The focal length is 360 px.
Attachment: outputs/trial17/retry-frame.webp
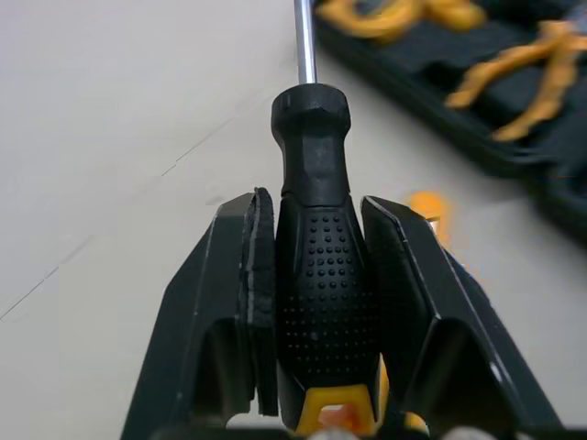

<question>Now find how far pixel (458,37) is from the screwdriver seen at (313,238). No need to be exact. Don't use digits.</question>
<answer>Twenty-eight centimetres.</answer>
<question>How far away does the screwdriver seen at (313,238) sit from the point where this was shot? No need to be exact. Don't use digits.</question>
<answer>Eight centimetres.</answer>
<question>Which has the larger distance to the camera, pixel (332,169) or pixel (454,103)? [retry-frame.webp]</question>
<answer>Pixel (454,103).</answer>
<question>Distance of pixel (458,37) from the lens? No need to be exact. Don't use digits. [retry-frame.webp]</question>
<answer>Twenty-eight centimetres.</answer>
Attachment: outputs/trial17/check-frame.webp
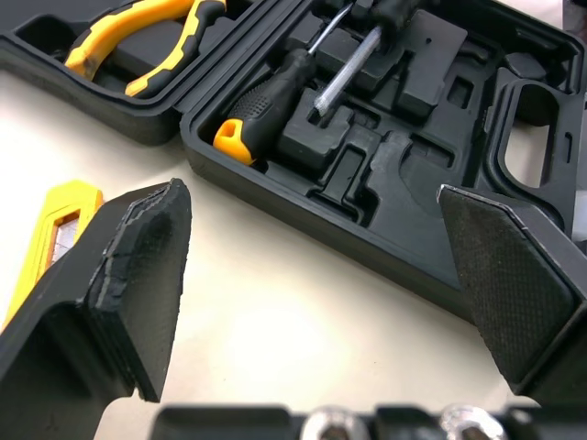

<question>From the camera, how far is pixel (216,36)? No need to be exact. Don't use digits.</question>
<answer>Nineteen centimetres.</answer>
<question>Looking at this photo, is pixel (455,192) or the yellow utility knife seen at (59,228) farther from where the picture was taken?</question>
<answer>The yellow utility knife seen at (59,228).</answer>
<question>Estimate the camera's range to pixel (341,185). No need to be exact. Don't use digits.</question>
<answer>Seventeen centimetres.</answer>
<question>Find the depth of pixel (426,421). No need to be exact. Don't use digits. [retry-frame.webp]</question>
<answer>Six centimetres.</answer>
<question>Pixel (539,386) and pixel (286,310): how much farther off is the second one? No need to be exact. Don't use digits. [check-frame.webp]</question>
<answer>Nine centimetres.</answer>
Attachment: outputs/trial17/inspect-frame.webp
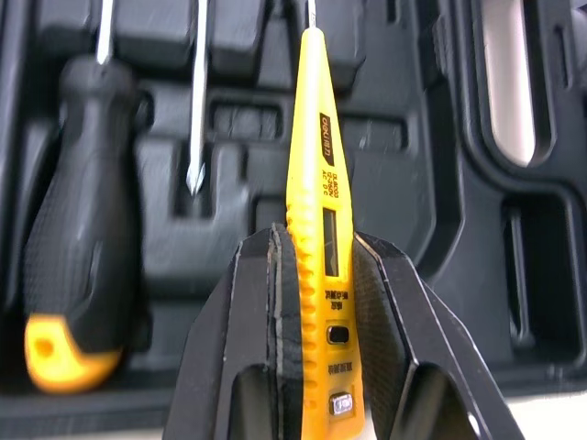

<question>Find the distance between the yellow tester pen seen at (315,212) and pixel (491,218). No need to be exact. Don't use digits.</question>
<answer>Eight centimetres.</answer>
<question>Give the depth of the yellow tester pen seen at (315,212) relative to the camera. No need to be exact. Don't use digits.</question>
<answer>Nine centimetres.</answer>
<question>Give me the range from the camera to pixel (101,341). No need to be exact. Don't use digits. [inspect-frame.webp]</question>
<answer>Nine centimetres.</answer>
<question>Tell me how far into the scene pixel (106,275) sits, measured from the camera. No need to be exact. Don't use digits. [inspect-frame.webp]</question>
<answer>Nine centimetres.</answer>
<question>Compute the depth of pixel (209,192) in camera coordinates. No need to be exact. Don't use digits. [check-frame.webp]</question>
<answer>Eighteen centimetres.</answer>
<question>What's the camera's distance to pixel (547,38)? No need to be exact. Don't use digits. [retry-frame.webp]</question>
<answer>Twenty-five centimetres.</answer>
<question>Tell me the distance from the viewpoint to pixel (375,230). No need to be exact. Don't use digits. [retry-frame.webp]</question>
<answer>Eight centimetres.</answer>
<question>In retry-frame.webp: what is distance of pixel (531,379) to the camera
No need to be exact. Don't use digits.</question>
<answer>Five centimetres.</answer>
